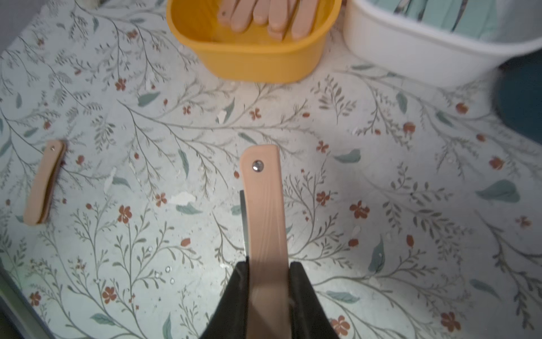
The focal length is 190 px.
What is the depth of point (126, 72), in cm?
26.5
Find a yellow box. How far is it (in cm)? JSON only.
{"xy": [245, 57], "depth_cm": 17.7}
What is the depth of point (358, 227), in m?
0.182
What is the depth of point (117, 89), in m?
0.261
